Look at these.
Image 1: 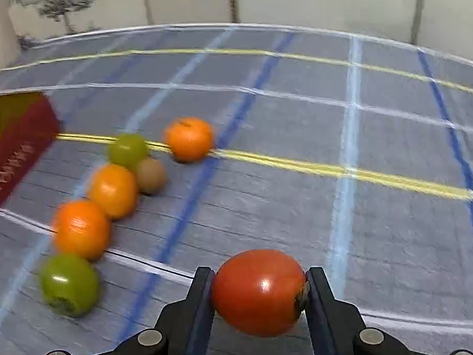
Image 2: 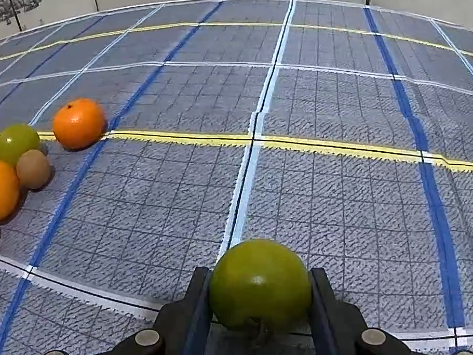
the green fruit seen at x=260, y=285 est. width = 0.034m
